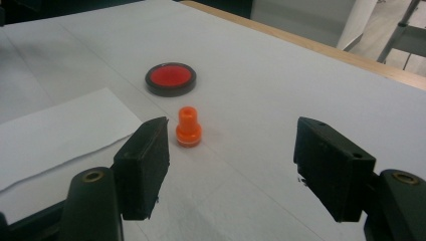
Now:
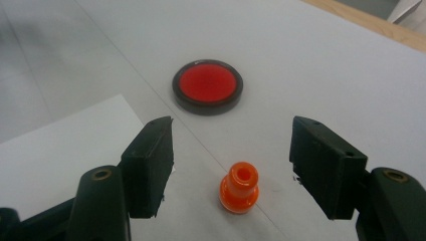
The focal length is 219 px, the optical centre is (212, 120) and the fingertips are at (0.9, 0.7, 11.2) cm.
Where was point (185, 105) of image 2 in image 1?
[156, 91]
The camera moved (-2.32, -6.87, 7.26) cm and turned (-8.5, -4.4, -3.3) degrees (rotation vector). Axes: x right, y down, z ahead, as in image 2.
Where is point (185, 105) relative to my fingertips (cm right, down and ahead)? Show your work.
In image 1: (156, 91)
Lens distortion: small
Without the rotation = (156, 91) rotated by (8.5, 4.4, 3.3) degrees = (175, 55)
Disparity in y = 55 - 105 = -50 px
Pixels from centre = 55 - 120 = -65 px
Depth = (focal length · move down - pixels from centre · move ahead) / disparity = (219 · (-6.87) - (-65) · 7.26) / (-50) = (-1504.53 - (-471.9)) / (-50) = -1032.63 / (-50) = 20.7 cm
Right of the camera = (x - centre x) · depth / focal length = (185 - 212) · 20.7 / 219 = -2.6 cm
Down from the camera = (y - centre y) · depth / focal length = (105 - 120) · 20.7 / 219 = -1.4 cm
From the fingertips = (right, down, depth) - fingertips = (-2.6, -1.4, 20.7) - (0.9, 0.7, 11.2) = (-3.5, -2.1, 9.5) cm
Is that point where the fingertips would close? no
